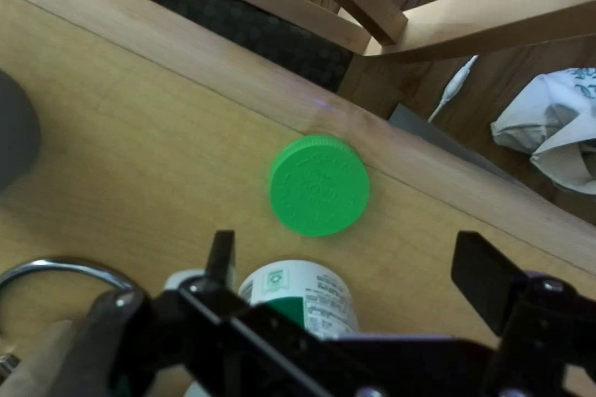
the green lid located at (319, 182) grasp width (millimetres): 57
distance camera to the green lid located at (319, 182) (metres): 0.231
